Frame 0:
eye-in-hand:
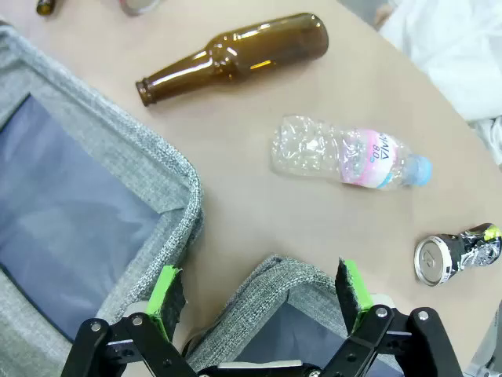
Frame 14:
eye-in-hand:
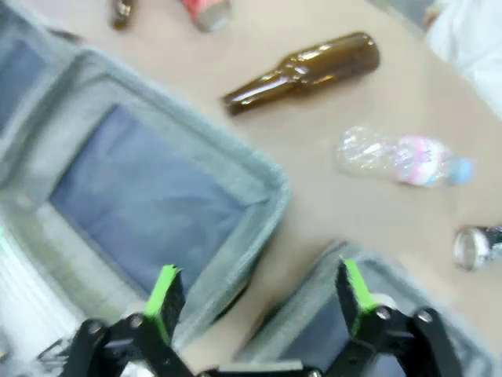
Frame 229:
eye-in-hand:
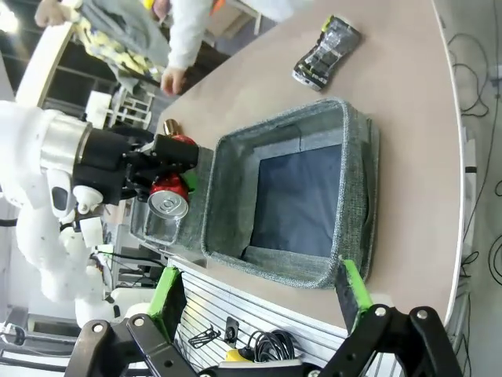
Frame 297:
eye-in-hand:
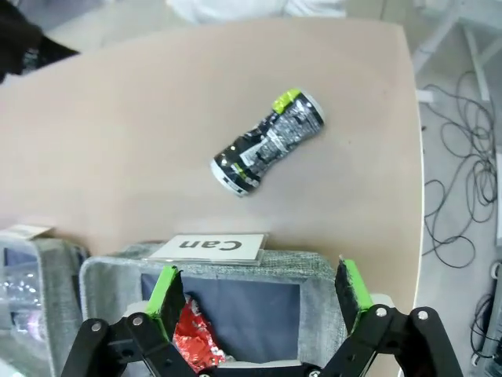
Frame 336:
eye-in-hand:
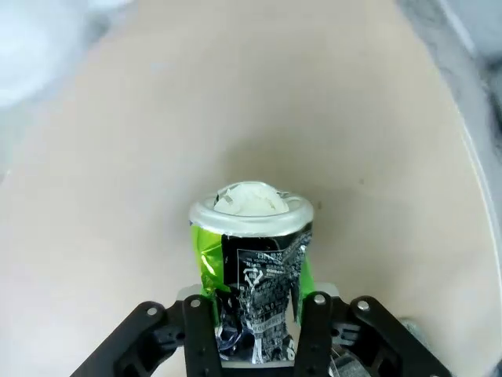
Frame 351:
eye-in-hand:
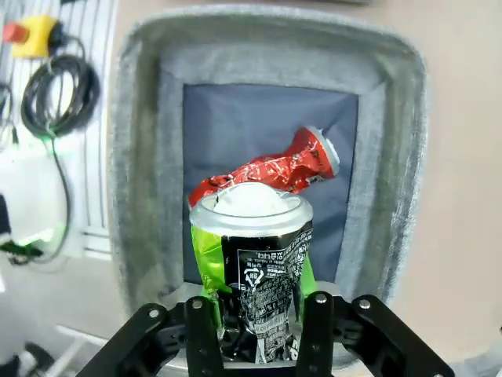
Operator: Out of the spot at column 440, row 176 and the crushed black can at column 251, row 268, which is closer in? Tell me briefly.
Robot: Looks like the crushed black can at column 251, row 268.
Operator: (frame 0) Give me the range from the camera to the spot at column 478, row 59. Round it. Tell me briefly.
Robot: I'd estimate 0.30 m.
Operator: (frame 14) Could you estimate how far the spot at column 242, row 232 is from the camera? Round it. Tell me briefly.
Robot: Roughly 0.30 m from the viewpoint.
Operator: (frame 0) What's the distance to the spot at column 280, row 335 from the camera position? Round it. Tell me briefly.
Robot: Maybe 0.24 m.
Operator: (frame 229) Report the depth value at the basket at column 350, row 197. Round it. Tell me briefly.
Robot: About 0.29 m from the camera.
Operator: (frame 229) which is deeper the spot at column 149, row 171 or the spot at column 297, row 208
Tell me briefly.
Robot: That would be the spot at column 297, row 208.
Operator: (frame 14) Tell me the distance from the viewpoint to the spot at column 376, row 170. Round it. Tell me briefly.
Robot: The camera is 0.32 m from the spot at column 376, row 170.
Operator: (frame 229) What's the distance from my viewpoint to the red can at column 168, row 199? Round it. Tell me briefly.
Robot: That's 0.34 m.
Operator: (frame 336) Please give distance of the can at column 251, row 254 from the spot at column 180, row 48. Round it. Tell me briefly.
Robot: Around 0.14 m, point to point.
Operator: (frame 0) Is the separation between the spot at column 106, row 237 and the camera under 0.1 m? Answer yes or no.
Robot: no
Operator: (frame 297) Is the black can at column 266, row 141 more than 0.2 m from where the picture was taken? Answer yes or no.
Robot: yes
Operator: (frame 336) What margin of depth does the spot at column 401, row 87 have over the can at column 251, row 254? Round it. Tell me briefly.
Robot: That's about 0.05 m.
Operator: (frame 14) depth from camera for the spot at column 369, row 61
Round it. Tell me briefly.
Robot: The camera is 0.29 m from the spot at column 369, row 61.
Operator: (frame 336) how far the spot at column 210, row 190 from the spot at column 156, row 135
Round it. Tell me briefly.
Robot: Approximately 0.05 m.
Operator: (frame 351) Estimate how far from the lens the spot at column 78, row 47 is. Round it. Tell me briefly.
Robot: It's roughly 0.38 m from the lens.
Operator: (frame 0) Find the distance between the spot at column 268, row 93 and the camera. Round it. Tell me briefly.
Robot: The camera is 0.29 m from the spot at column 268, row 93.
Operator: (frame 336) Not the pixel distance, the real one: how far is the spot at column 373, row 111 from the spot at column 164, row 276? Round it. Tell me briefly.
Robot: The distance is about 0.20 m.
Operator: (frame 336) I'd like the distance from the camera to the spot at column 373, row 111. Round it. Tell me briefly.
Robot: Depth: 0.18 m.
